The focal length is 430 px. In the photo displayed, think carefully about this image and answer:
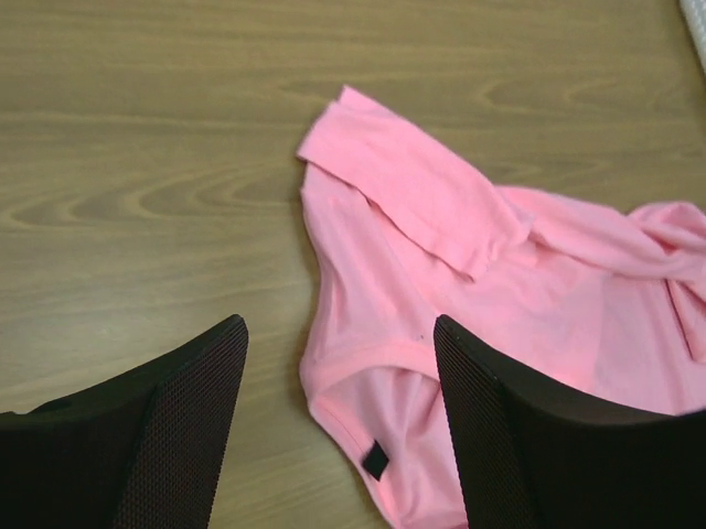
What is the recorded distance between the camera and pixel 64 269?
23.8cm

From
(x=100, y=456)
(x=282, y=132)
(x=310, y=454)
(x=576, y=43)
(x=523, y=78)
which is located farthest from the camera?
(x=576, y=43)

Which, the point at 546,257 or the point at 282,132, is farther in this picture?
the point at 546,257

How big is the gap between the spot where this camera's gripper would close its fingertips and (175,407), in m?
0.069

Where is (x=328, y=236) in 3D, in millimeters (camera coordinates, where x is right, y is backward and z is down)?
(-19, -289, -23)

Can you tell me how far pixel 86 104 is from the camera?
25.7 cm

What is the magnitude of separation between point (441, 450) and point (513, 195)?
0.220 metres

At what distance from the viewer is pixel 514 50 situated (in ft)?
1.354

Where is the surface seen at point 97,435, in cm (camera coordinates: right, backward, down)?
(-3.8, -6.3, 2.5)

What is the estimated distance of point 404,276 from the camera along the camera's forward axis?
31.2cm

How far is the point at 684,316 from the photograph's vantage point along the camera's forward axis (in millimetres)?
442

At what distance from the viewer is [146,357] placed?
9.71 inches

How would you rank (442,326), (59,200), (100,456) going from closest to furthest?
1. (100,456)
2. (442,326)
3. (59,200)

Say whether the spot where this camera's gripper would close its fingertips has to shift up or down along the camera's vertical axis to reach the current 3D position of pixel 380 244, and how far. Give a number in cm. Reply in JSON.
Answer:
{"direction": "up", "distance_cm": 3.5}

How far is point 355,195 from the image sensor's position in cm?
30.7

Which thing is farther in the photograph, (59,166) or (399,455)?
(399,455)

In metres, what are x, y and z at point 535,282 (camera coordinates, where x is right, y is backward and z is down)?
(0.153, -0.368, 0.010)

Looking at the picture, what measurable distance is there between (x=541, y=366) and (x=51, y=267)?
0.353 m

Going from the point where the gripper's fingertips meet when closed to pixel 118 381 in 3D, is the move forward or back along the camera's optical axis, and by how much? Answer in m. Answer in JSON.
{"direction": "back", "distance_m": 0.061}

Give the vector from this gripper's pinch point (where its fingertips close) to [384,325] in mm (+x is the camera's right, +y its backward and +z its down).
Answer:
(25, -147, 21)

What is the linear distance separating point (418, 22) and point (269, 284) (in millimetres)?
265

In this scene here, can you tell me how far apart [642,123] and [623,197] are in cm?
10.4

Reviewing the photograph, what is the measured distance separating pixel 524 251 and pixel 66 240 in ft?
1.093

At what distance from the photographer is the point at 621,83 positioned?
0.471 m

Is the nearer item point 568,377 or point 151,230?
point 151,230

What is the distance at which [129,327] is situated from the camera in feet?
0.807

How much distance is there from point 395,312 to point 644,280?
0.959ft
